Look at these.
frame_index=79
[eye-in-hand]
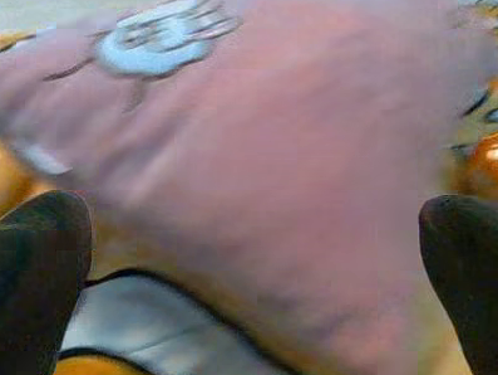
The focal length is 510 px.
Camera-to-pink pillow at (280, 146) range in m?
The pink pillow at (280, 146) appears at a camera distance of 0.228 m.

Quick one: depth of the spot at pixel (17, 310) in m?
The scene depth at the spot at pixel (17, 310) is 0.067 m.

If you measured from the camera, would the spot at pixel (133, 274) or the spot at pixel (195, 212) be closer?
Of the spot at pixel (133, 274) and the spot at pixel (195, 212), the one in front from the camera's view is the spot at pixel (195, 212).

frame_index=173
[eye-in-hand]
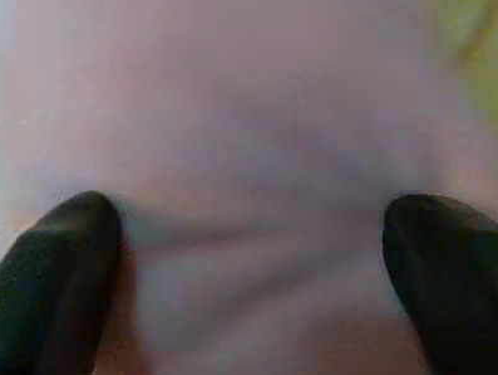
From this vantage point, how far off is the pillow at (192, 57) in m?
The z-distance from the camera to the pillow at (192, 57) is 0.095 m.

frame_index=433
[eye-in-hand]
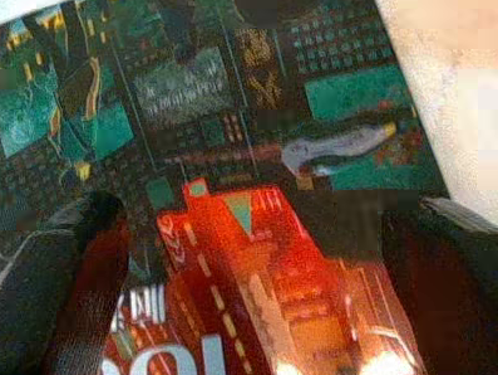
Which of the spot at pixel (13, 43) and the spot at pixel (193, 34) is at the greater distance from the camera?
From the camera's viewpoint, the farther of the spot at pixel (13, 43) and the spot at pixel (193, 34) is the spot at pixel (13, 43).

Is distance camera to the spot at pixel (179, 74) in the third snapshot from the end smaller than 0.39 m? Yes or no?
Yes.

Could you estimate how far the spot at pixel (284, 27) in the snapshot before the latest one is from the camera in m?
Seen from the camera, the spot at pixel (284, 27) in the snapshot before the latest one lies at a depth of 0.097 m.

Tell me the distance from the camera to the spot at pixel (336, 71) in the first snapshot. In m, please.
The spot at pixel (336, 71) in the first snapshot lies at roughly 0.250 m from the camera.

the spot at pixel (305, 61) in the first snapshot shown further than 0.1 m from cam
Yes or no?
Yes.

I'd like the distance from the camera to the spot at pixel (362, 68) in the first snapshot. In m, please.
Relative to the camera, the spot at pixel (362, 68) in the first snapshot sits at a depth of 0.258 m.

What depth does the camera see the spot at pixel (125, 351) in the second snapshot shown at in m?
The spot at pixel (125, 351) in the second snapshot shown is at a depth of 0.094 m.

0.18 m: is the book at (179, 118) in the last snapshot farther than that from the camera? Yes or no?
No.

